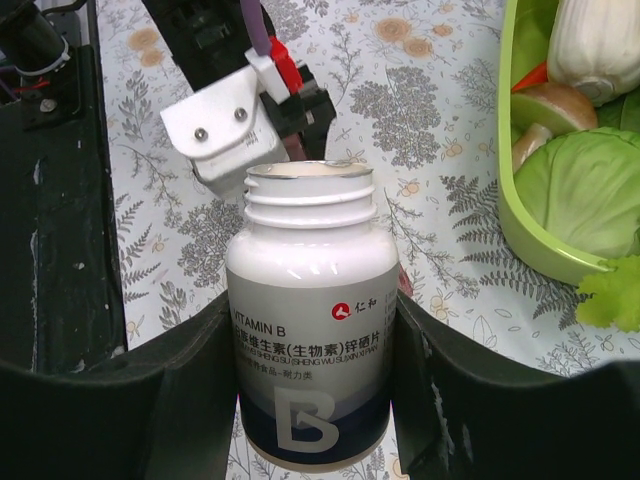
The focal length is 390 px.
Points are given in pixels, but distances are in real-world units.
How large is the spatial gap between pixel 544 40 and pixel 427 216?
249 mm

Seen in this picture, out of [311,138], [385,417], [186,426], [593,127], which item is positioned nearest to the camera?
[186,426]

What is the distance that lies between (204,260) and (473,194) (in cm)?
24.1

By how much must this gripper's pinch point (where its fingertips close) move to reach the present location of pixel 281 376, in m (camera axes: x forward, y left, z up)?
(-0.048, 0.009, -0.015)

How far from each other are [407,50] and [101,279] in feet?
1.263

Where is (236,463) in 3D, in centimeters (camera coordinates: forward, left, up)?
(27.0, 5.8, -15.2)

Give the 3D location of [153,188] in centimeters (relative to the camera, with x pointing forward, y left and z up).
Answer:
(38.0, 16.2, 5.4)

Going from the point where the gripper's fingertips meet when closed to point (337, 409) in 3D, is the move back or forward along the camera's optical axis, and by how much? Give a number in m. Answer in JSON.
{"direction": "back", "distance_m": 0.044}

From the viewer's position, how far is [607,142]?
23.7 cm

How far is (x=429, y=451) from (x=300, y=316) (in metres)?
0.042

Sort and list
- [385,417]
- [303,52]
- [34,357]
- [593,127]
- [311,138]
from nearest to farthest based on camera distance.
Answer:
[385,417] → [311,138] → [593,127] → [34,357] → [303,52]

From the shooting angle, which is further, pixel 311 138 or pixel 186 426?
pixel 311 138

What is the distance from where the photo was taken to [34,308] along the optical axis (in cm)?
33.8

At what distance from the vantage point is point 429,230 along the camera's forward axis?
33.1 centimetres

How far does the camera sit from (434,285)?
1.017 ft

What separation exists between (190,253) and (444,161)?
0.243 metres

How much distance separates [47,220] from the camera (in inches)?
14.89

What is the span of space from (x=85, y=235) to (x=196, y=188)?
0.371 ft

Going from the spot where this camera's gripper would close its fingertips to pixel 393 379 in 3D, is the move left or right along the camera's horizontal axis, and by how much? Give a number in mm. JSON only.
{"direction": "right", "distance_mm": 24}

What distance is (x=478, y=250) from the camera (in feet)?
1.044

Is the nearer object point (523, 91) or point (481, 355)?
point (481, 355)

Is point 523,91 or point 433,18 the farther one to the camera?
point 433,18

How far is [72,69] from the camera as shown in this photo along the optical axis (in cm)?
46.2

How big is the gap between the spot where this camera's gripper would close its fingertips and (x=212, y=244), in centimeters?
21.9

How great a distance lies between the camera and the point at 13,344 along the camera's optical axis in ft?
1.067

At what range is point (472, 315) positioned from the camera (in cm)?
29.7

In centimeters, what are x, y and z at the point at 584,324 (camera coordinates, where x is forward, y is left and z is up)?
(28.5, -19.4, -5.9)
